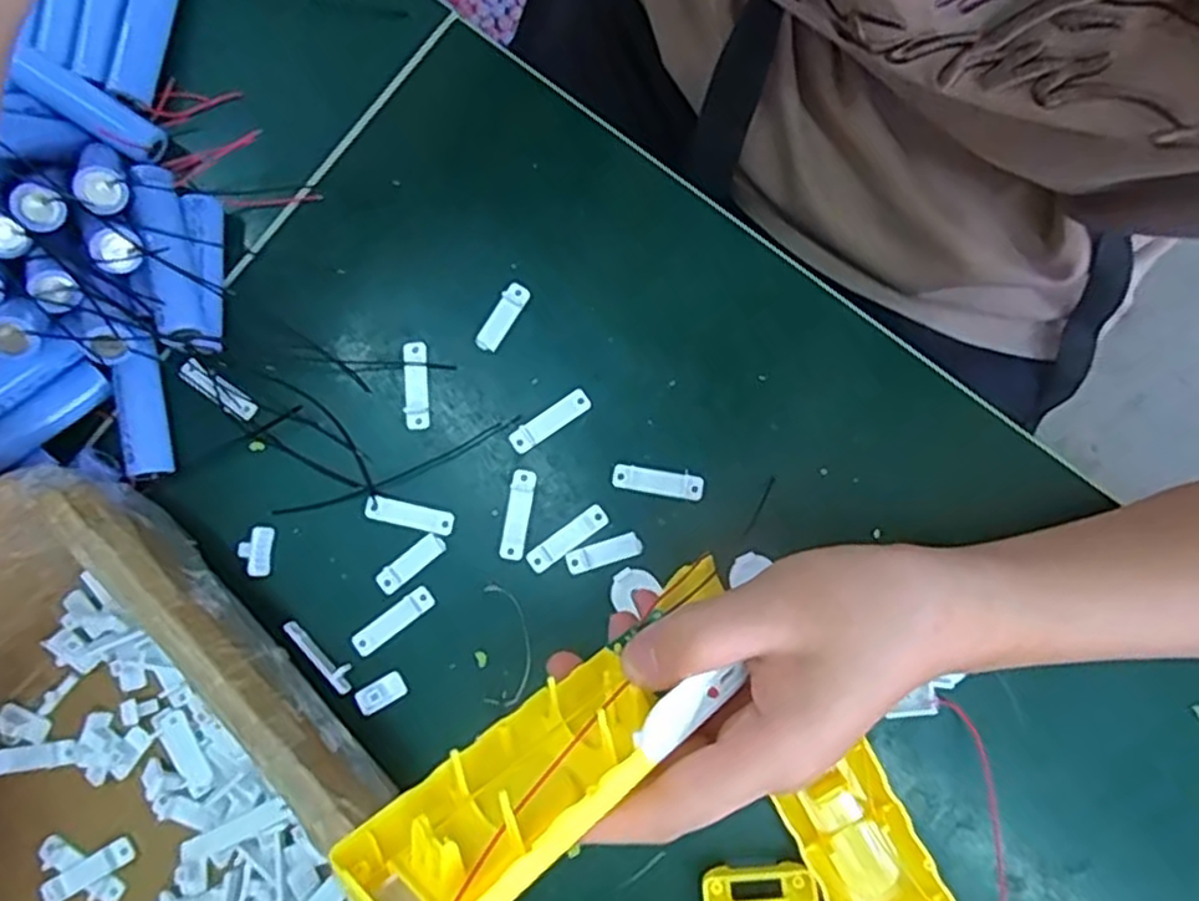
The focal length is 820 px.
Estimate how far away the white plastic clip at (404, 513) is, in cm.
34.2
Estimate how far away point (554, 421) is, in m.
0.341
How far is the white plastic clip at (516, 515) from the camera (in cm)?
34.1
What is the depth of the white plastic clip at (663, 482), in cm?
33.9
